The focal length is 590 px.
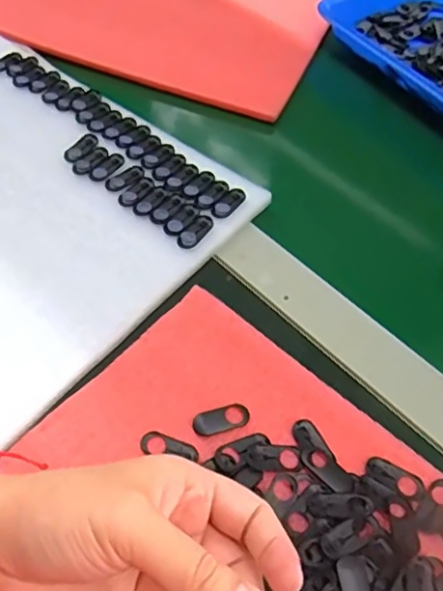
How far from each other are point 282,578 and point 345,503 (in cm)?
9.5

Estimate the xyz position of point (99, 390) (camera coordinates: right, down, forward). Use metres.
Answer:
(-0.071, 0.055, 0.337)

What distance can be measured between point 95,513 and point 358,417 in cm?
18.1

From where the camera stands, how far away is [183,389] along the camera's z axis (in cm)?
34.0

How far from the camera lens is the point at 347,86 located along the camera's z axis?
609 millimetres

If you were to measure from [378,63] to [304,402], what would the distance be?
14.00 inches

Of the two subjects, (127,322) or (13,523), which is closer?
(13,523)

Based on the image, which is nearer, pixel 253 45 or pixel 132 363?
pixel 132 363

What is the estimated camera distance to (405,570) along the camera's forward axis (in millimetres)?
277

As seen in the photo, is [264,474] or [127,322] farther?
[127,322]

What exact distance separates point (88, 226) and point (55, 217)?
0.080ft

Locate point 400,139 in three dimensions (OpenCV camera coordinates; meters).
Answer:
(0.185, -0.162, 0.627)

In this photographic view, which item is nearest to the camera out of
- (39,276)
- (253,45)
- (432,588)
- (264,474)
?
(432,588)

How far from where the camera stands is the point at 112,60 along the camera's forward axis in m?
0.552

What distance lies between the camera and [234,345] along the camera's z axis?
0.358 m

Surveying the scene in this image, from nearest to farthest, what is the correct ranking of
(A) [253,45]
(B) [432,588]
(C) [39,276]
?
(B) [432,588] → (C) [39,276] → (A) [253,45]

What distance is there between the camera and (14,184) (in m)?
0.428

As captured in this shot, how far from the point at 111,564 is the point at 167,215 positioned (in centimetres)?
25.7

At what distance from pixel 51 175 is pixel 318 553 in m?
0.313

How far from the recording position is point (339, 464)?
317 mm

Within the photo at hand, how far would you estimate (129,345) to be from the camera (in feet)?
1.167

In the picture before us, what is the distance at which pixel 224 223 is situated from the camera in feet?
1.345

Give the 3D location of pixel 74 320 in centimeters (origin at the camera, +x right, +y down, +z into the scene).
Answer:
(-9.0, 1.5, 35.7)
